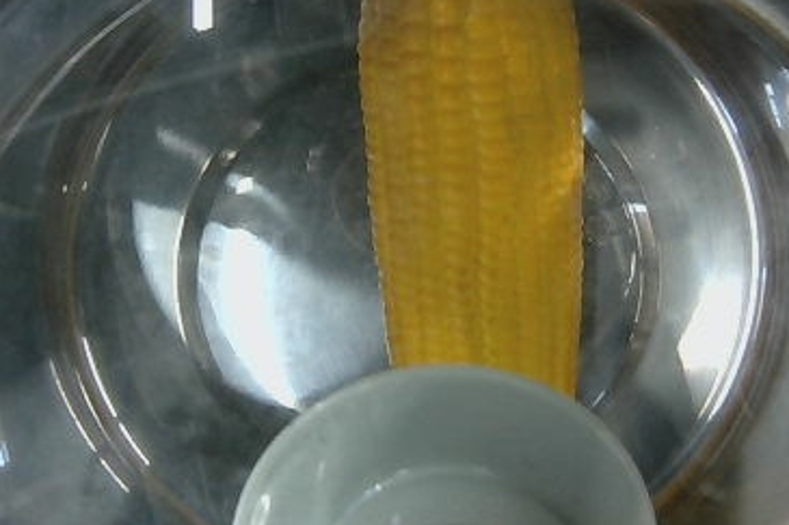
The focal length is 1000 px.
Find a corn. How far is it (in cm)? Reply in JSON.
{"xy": [472, 91], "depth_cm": 21.2}
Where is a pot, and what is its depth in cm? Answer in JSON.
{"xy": [91, 273], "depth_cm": 25.2}
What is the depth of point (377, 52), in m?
0.22
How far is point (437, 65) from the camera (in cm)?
21.2
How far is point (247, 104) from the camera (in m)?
0.27
